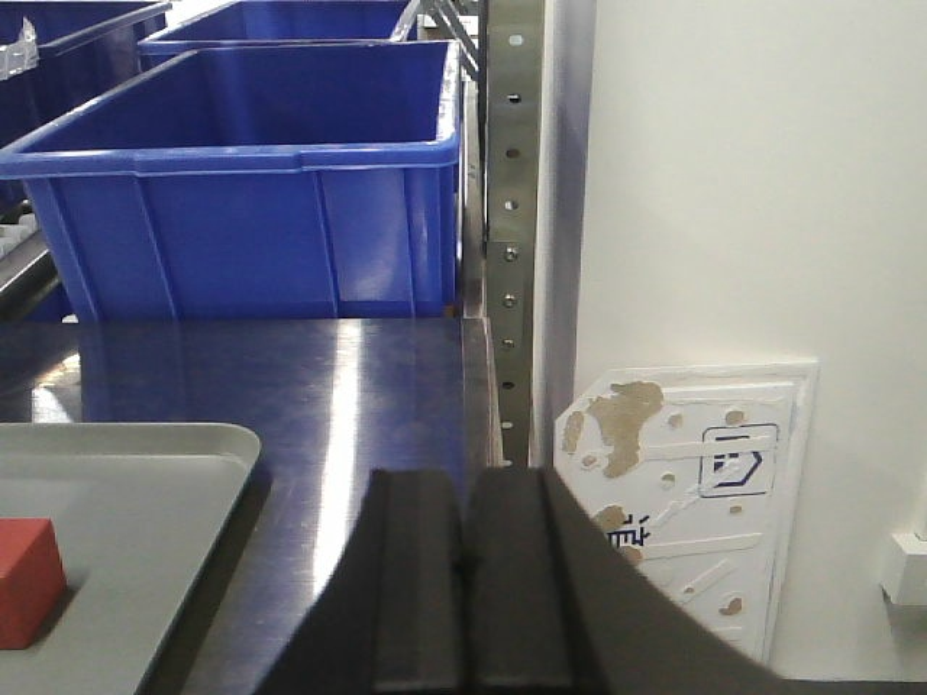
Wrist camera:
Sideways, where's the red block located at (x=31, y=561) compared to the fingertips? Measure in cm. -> 16.1 centimeters left.
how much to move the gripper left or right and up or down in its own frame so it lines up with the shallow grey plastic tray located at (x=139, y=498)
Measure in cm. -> 15.6 centimeters left / 14.1 centimeters down.
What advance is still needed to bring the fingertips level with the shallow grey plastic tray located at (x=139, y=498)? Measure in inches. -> About 8.2 inches.
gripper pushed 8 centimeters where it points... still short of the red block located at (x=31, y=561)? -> Yes.
